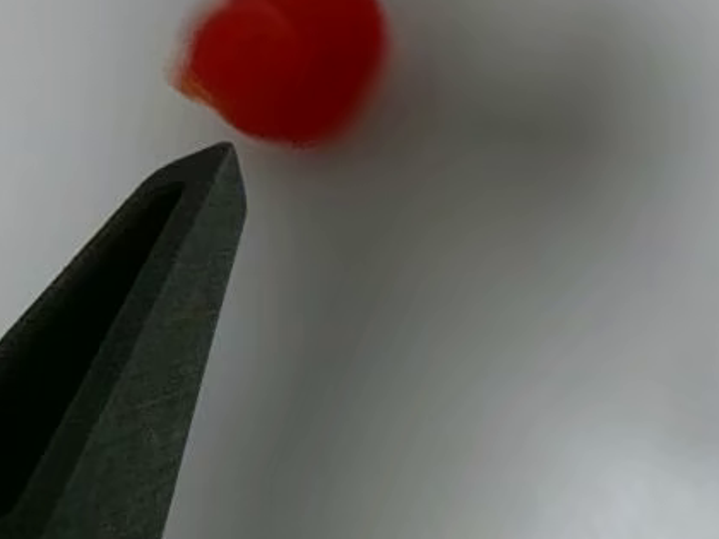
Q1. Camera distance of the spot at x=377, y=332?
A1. 29.8 cm

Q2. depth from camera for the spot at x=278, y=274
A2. 30.2 cm

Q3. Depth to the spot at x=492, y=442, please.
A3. 29.3 cm

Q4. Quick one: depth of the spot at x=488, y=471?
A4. 29.2 cm

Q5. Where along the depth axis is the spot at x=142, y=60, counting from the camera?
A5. 31.1 cm

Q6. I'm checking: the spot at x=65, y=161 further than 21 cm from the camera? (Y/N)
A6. Y

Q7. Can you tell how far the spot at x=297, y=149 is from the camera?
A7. 30.4 cm

